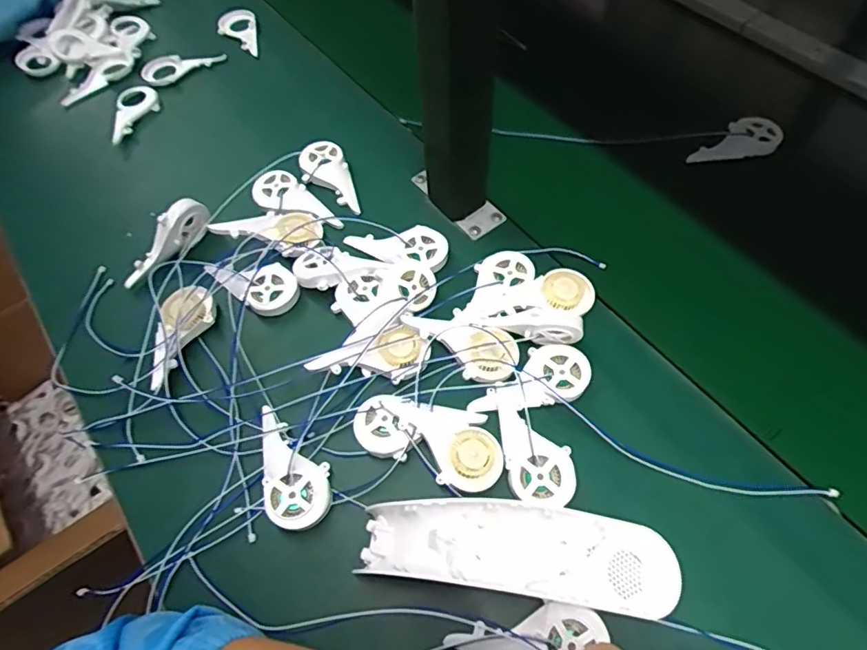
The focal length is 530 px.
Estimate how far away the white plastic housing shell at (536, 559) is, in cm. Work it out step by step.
Endpoints: (366, 525), (682, 576)
Actual span ~ 19.9 cm
Apparent span = sqrt((682 - 366)**2 + (576 - 525)**2) = 320 px
Depth = focal length * actual span / apparent span = 530 * 19.9 / 320 = 33.0 cm
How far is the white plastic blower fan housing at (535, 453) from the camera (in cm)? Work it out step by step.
Endpoints: (512, 407), (527, 502)
Actual span ~ 6.7 cm
Apparent span = sqrt((527 - 512)**2 + (502 - 407)**2) = 96 px
Depth = focal length * actual span / apparent span = 530 * 6.7 / 96 = 37.0 cm
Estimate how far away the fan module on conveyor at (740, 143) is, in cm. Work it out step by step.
Endpoints: (688, 155), (781, 142)
Actual span ~ 9.5 cm
Apparent span = sqrt((781 - 688)**2 + (155 - 142)**2) = 94 px
Depth = focal length * actual span / apparent span = 530 * 9.5 / 94 = 53.6 cm
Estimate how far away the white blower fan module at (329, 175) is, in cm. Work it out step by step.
Endpoints: (332, 142), (354, 214)
Actual span ~ 7.5 cm
Apparent span = sqrt((354 - 332)**2 + (214 - 142)**2) = 75 px
Depth = focal length * actual span / apparent span = 530 * 7.5 / 75 = 53.0 cm
